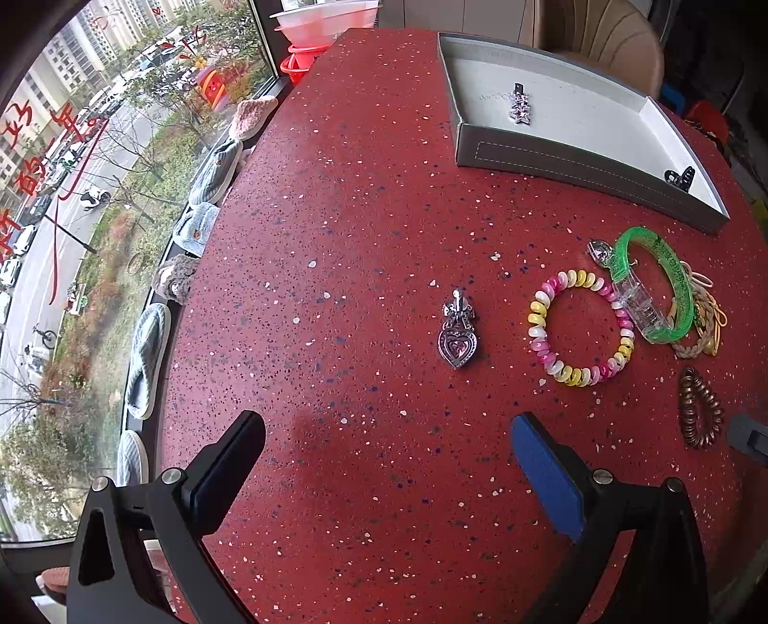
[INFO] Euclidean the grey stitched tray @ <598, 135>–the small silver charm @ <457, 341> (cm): 25.2
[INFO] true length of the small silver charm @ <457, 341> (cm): 3.6
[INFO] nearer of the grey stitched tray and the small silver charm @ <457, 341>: small silver charm
